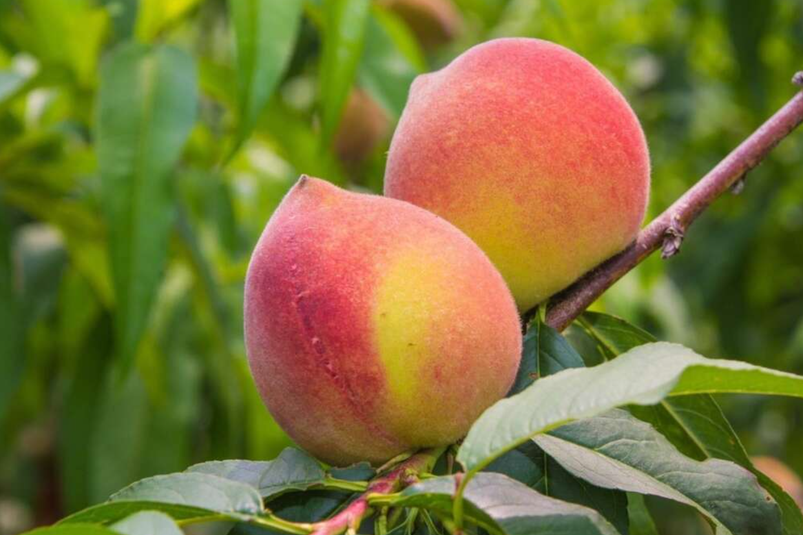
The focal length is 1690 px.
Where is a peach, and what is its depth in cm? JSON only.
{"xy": [373, 324], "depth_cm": 43.0}
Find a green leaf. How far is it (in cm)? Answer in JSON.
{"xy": [637, 386], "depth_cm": 38.2}
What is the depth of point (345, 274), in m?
0.435
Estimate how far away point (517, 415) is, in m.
0.394
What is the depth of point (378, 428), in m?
0.437
